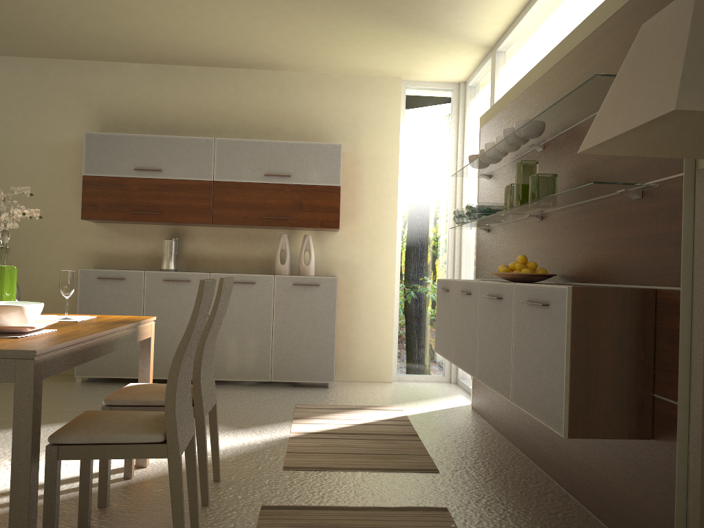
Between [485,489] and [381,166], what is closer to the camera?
[485,489]

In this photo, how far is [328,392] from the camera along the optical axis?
5383 millimetres

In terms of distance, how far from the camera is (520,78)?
4.47 meters

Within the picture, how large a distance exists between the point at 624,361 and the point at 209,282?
1.59 meters

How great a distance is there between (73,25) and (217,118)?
1.44 metres

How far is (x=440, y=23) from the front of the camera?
469cm

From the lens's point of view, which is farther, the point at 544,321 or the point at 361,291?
the point at 361,291

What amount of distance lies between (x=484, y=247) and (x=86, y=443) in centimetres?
331

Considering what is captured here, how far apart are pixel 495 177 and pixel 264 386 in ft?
9.11

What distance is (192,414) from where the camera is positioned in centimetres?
246

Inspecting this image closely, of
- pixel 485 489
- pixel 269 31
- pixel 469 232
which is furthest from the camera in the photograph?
pixel 469 232

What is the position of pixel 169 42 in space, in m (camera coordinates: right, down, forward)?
(-1.57, -1.91, 5.26)

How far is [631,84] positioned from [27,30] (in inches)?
202

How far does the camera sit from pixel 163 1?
175 inches

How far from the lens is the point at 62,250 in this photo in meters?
5.77

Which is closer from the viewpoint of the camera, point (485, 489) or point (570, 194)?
point (570, 194)

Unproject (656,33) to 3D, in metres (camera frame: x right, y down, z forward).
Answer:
(0.79, -0.60, 1.59)

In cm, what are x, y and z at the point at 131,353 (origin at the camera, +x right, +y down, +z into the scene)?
(-197, 80, 546)

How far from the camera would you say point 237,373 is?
551 centimetres

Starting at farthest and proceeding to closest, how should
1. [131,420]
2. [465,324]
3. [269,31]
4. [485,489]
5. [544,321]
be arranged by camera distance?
[269,31] > [465,324] > [485,489] > [544,321] > [131,420]

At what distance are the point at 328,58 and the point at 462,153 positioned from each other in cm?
161

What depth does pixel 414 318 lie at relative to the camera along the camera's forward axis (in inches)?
239

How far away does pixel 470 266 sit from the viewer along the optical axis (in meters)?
5.71
